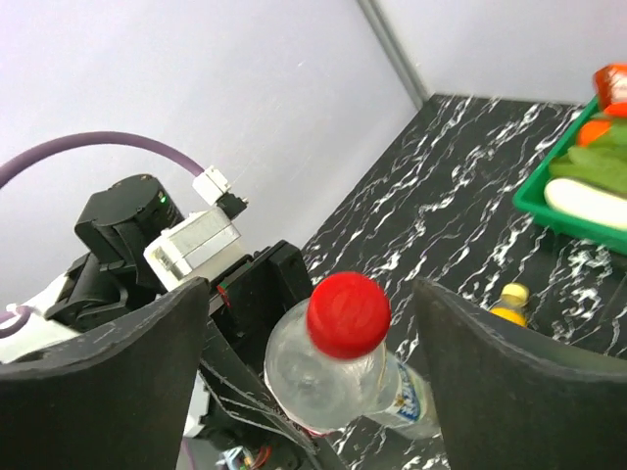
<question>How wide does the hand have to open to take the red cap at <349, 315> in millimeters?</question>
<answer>Approximately 30mm.</answer>
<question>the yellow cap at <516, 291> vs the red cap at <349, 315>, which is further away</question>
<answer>The yellow cap.</answer>
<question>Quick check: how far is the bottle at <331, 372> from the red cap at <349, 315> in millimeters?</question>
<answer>Approximately 54mm.</answer>
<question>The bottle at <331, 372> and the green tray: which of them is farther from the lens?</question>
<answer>The green tray.</answer>
